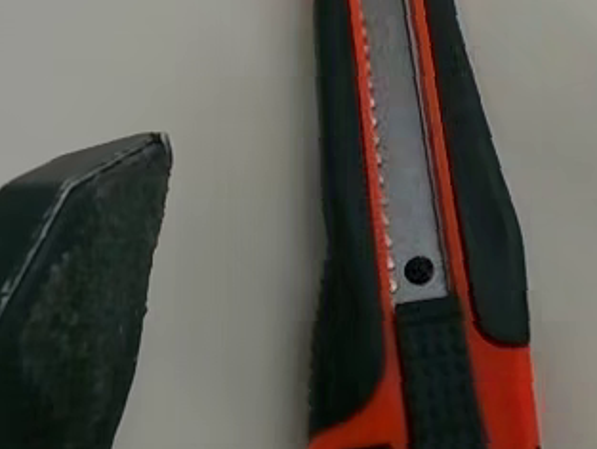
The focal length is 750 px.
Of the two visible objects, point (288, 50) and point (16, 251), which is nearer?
point (16, 251)

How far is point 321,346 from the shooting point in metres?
0.131

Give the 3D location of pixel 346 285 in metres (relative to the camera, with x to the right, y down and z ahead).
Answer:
(0.008, 0.010, 0.131)

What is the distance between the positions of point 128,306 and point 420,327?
0.183ft

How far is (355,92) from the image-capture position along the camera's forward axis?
0.477 ft

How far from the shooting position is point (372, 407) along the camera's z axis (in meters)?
0.123

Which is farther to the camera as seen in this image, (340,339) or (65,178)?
(340,339)

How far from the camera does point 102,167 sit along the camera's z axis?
0.081 metres

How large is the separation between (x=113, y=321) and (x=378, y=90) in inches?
3.25

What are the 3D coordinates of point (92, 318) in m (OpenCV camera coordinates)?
(-0.020, 0.009, 0.078)

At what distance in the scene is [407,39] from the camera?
152 millimetres

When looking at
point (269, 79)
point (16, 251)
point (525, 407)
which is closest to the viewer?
point (16, 251)

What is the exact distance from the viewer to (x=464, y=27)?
163 mm

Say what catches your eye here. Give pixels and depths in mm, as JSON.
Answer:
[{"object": "orange-and-black snap-blade utility knife", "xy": [420, 342], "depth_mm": 125}]

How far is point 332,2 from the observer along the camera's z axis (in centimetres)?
15.5

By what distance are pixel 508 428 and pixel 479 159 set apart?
4.8 cm

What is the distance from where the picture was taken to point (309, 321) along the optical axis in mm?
143
